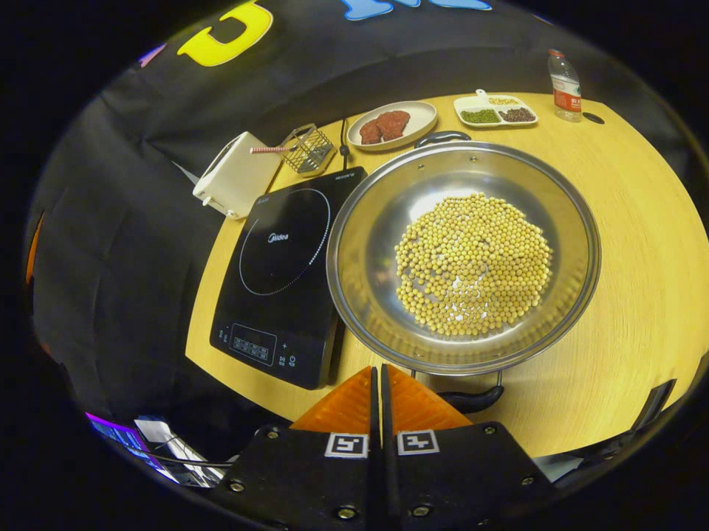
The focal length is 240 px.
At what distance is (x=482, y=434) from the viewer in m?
0.05

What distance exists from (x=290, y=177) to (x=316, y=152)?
10.0 centimetres

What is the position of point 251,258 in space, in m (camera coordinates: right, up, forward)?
(-0.171, 0.014, 0.365)

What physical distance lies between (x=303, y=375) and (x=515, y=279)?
25.7 cm

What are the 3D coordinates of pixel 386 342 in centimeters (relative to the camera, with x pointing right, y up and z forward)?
(2.8, -7.8, 20.0)

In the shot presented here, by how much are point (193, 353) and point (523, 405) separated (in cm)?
67.7

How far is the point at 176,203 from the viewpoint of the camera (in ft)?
2.25

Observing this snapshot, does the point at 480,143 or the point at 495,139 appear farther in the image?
the point at 495,139

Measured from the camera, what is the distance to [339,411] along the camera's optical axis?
0.283 feet

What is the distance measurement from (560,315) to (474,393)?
0.12 metres

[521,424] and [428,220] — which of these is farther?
[428,220]

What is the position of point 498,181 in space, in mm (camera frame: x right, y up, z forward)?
(166, 114, 224)

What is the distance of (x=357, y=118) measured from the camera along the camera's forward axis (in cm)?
52.9

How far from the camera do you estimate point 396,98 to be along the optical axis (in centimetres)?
46.0

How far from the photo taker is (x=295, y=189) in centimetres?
38.0

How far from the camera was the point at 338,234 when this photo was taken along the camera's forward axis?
0.841ft

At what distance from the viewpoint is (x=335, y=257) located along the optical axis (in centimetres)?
24.8

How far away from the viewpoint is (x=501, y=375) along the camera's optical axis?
0.579ft

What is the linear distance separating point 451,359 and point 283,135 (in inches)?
30.34

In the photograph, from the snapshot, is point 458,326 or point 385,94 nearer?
point 458,326

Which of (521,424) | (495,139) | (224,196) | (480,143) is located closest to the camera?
(521,424)

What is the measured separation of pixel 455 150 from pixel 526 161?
0.282ft

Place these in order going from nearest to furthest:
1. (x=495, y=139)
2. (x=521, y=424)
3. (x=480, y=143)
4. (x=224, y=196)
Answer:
(x=521, y=424) < (x=480, y=143) < (x=495, y=139) < (x=224, y=196)
